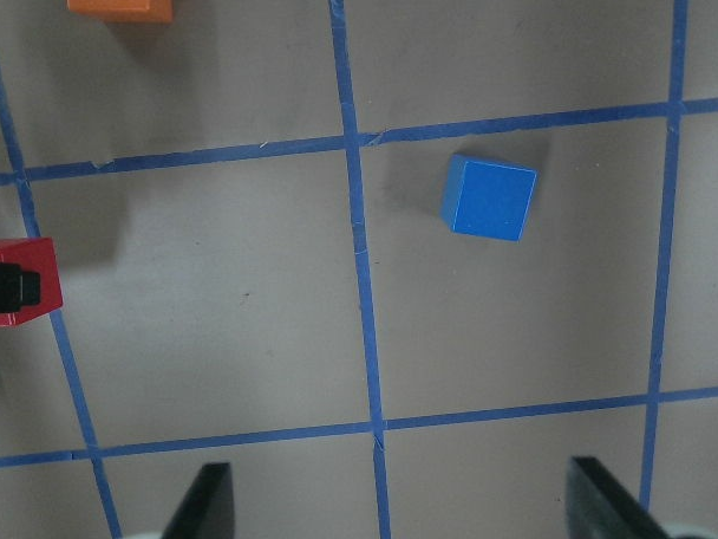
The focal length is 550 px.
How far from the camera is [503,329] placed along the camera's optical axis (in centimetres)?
44.6

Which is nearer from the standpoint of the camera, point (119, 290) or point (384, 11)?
point (384, 11)

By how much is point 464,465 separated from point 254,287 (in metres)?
0.241

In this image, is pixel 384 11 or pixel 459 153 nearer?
pixel 384 11

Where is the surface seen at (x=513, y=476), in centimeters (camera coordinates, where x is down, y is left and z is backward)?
(18.4, -13.7, -48.7)

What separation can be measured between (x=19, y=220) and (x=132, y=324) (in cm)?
11.3

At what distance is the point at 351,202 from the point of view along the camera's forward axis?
412mm

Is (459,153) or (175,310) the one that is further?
(175,310)

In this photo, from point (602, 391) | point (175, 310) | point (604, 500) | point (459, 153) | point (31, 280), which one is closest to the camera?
point (604, 500)

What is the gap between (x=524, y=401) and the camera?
18.32 inches

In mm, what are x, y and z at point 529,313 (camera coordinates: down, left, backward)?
(36, -137, -442)

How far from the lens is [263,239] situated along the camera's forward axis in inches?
16.48

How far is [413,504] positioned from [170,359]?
249mm

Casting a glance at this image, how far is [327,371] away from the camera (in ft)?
1.484

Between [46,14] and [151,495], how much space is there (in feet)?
1.280

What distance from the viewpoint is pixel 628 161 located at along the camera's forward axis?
409mm

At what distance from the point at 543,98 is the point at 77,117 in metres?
0.332

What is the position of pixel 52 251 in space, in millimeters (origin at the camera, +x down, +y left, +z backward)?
(-12, 208, -371)

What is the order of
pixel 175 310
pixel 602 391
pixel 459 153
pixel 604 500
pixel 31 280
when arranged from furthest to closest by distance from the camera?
pixel 602 391, pixel 175 310, pixel 459 153, pixel 31 280, pixel 604 500

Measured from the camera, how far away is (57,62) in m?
0.378

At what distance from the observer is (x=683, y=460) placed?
487 millimetres

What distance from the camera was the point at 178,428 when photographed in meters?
0.464

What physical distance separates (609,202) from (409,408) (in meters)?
0.228
